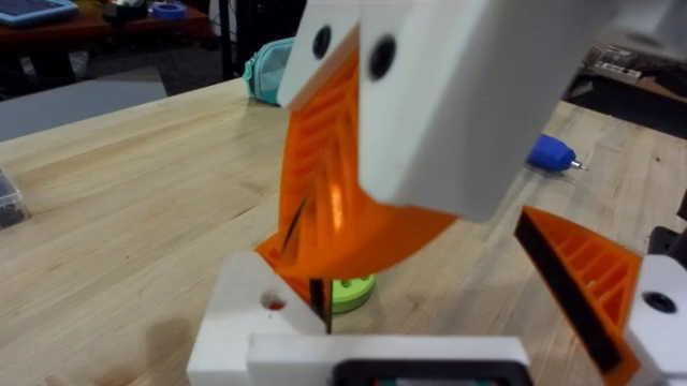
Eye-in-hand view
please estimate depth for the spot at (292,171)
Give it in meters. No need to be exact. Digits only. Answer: 0.16
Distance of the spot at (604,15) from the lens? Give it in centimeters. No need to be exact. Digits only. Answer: 9
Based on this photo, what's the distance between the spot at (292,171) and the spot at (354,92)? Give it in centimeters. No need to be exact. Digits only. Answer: 5
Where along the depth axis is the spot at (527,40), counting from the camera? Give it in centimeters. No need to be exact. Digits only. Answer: 9
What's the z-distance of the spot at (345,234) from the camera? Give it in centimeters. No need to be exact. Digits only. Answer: 12
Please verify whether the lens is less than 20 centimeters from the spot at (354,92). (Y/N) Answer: Y
